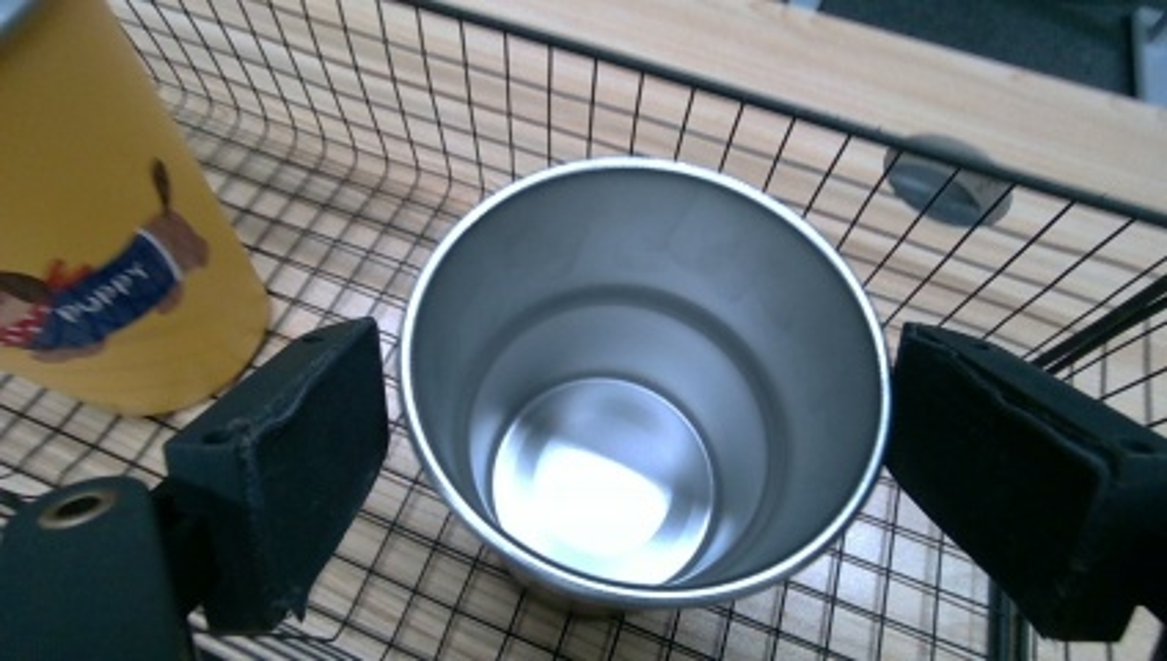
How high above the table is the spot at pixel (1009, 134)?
0.0 cm
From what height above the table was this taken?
16.9 cm
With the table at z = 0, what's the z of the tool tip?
6.8 cm
